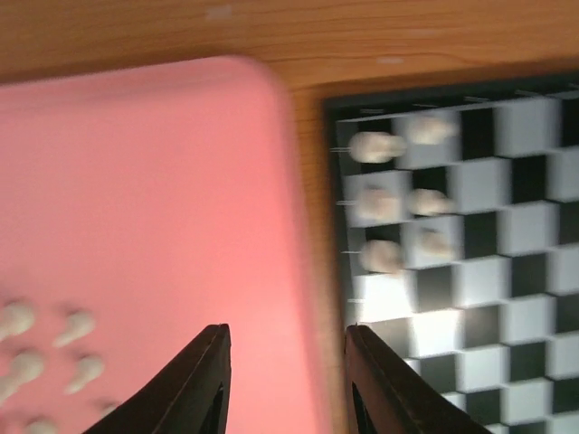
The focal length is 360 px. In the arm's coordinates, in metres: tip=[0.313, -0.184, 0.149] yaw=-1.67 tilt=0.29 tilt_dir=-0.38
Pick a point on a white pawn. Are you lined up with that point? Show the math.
White pawn: pixel (81, 323)
Spot straight below the gripper: (271, 239)
Gap right in the picture ~ -0.124 m
Gap up in the picture ~ -0.054 m
Picture right, in the arm's axes = (cos(yaw), sin(yaw)) = (cos(-1.67), sin(-1.67)) = (-0.099, -0.995)
Picture up, in the arm's axes = (-sin(yaw), cos(yaw)) = (0.995, -0.099)
Move = gap right * picture right + gap up * picture up = -0.124 * (-0.099, -0.995) + (-0.054) * (0.995, -0.099) = (-0.041, 0.129) m
Goal = tip + move = (0.313, -0.184) + (-0.041, 0.129) = (0.272, -0.055) m
Distance to move = sqrt((-0.041)**2 + 0.129**2) = 0.135 m
Lined up (within 0.02 m)? 0.135 >= 0.02, so no
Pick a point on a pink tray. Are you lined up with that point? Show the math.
Pink tray: pixel (151, 208)
Spot straight below the gripper: (271, 239)
Gap right in the picture ~ -0.075 m
Gap up in the picture ~ 0.021 m
Picture right, in the arm's axes = (cos(yaw), sin(yaw)) = (cos(-1.67), sin(-1.67)) = (-0.099, -0.995)
Picture up, in the arm's axes = (-sin(yaw), cos(yaw)) = (0.995, -0.099)
Move = gap right * picture right + gap up * picture up = -0.075 * (-0.099, -0.995) + 0.021 * (0.995, -0.099) = (0.028, 0.073) m
Goal = tip + move = (0.313, -0.184) + (0.028, 0.073) = (0.341, -0.111) m
Distance to move = sqrt(0.028**2 + 0.073**2) = 0.078 m
Lined up (within 0.02 m)? 0.078 >= 0.02, so no
